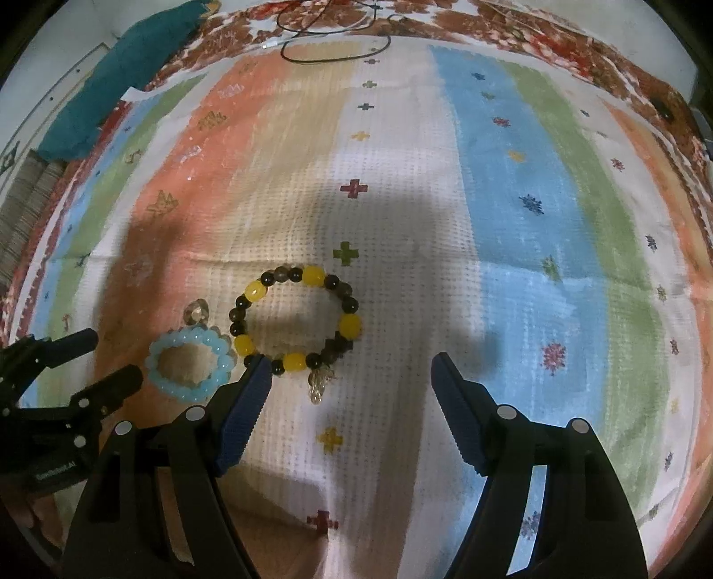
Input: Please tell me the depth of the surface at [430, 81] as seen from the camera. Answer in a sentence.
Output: The surface at [430, 81] sits 24.1 cm from the camera.
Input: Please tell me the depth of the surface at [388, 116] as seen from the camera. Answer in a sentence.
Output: The surface at [388, 116] sits 21.8 cm from the camera.
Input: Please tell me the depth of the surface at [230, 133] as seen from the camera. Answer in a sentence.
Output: The surface at [230, 133] sits 23.3 cm from the camera.
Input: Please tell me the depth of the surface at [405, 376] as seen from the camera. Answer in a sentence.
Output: The surface at [405, 376] sits 14.4 cm from the camera.
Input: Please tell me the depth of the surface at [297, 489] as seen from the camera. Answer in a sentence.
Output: The surface at [297, 489] sits 12.9 cm from the camera.
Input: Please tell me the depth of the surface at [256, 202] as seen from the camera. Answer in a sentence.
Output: The surface at [256, 202] sits 19.7 cm from the camera.
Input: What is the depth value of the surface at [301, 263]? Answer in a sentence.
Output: The z-distance from the camera to the surface at [301, 263] is 17.4 cm.
